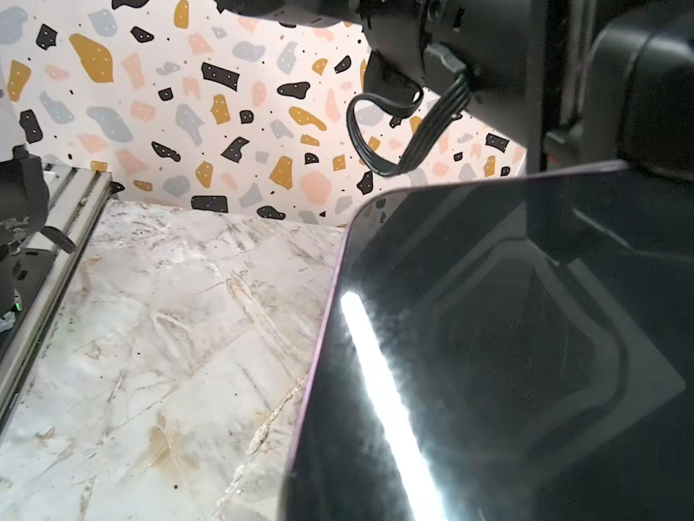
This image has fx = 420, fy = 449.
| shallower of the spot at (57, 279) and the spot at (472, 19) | spot at (472, 19) |
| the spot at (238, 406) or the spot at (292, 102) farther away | spot at (292, 102) |
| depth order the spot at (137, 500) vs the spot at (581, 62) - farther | spot at (137, 500) |
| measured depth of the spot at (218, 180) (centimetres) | 68.9 |
